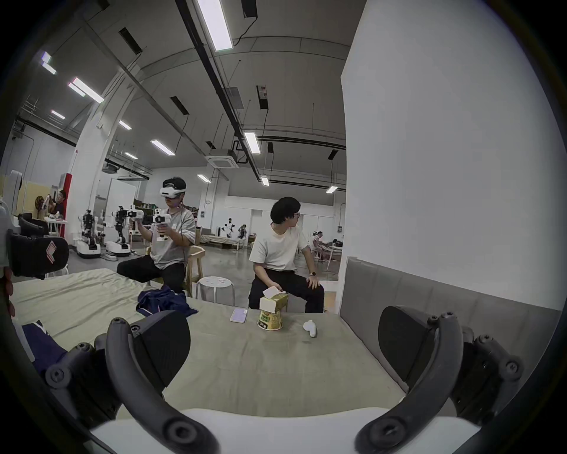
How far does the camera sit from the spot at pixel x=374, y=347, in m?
0.520 metres
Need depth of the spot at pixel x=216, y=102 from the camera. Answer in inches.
183.6 inches
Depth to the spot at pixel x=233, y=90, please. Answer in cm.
410.3 centimetres
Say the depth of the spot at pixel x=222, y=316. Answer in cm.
78.5 centimetres
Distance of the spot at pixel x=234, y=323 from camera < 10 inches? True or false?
False
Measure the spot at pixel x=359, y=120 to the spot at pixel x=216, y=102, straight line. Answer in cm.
586.8 centimetres
